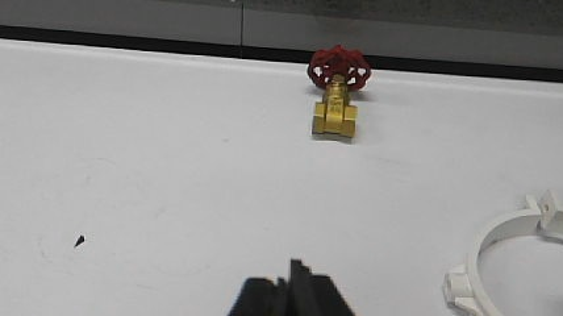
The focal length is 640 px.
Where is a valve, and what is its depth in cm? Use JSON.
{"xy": [338, 69], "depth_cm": 52.7}
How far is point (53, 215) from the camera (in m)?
0.436
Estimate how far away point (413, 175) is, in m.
0.485
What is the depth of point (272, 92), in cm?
55.3
